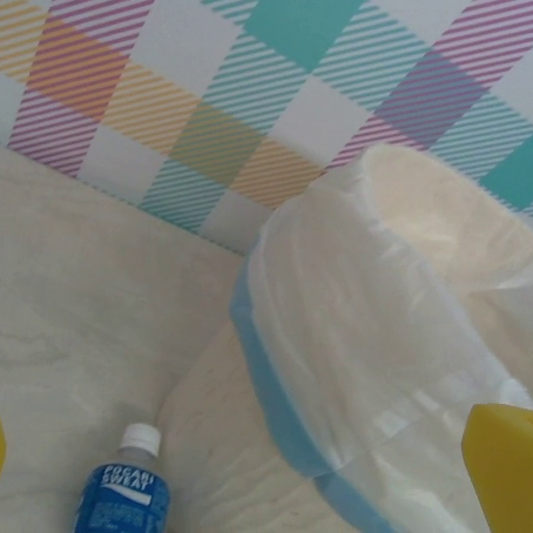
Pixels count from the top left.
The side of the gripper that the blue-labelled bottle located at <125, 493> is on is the left.
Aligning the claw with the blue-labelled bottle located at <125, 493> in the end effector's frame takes 7.2 cm to the left and 21.1 cm down.
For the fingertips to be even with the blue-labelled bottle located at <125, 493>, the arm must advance 14.2 cm.
